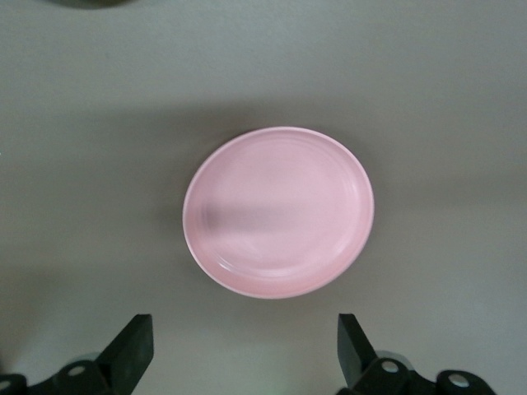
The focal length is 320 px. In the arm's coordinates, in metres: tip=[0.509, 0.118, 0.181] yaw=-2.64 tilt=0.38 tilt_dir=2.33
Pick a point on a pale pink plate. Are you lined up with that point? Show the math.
Pale pink plate: pixel (278, 212)
Where the gripper would land: (236, 183)
Error right in the image ~ 0.043 m
Error up in the image ~ -0.037 m
Image right, in the arm's axes = (cos(yaw), sin(yaw)) = (cos(-2.64), sin(-2.64)) = (-0.877, -0.481)
Image up, in the arm's axes = (-sin(yaw), cos(yaw)) = (0.481, -0.877)
Move = error right * image right + error up * image up = 0.043 * (-0.877, -0.481) + (-0.037) * (0.481, -0.877) = (-0.056, 0.012) m
New position = tip + move = (0.509, 0.118) + (-0.056, 0.012) = (0.453, 0.130) m
Distance to move = sqrt((-0.056)**2 + 0.012**2) = 0.057 m
Lined up (within 0.02 m)? 0.057 >= 0.02, so no
